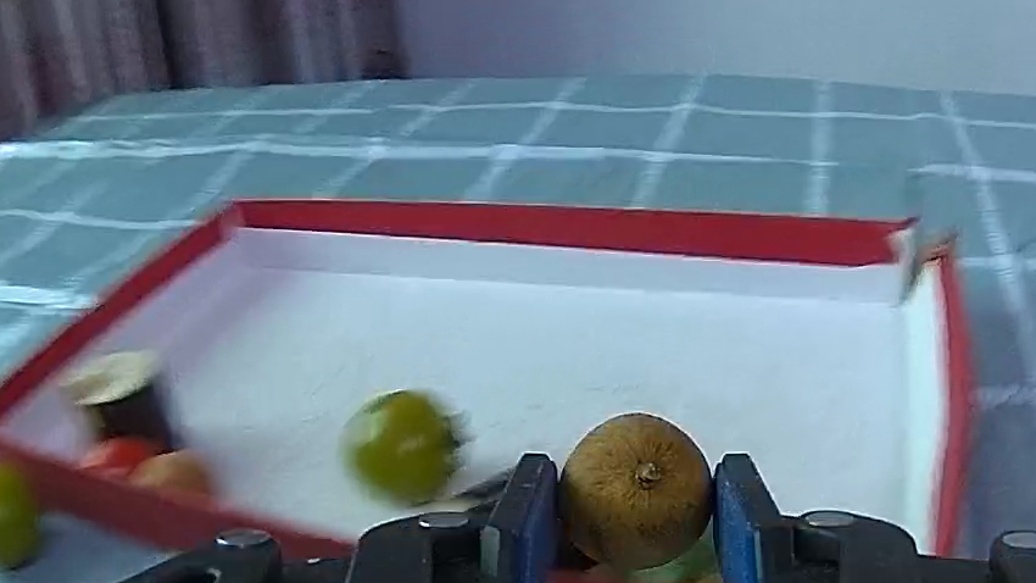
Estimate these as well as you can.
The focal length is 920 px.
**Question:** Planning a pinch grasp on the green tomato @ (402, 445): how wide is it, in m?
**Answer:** about 0.034 metres

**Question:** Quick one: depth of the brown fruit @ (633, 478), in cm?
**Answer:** about 12.8 centimetres

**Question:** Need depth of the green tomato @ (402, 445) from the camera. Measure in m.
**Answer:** about 0.256 metres

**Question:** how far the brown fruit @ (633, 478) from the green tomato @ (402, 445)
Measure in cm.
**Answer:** about 14.6 centimetres

